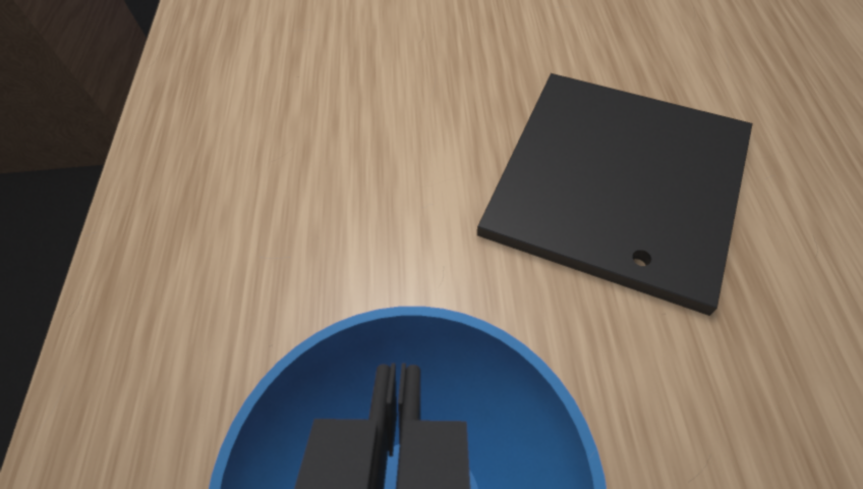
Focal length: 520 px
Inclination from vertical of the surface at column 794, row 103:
90 degrees
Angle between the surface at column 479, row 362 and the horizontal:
65 degrees
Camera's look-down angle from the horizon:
59 degrees
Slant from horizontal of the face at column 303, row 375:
71 degrees
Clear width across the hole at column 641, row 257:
9 mm
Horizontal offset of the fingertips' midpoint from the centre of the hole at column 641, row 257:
135 mm
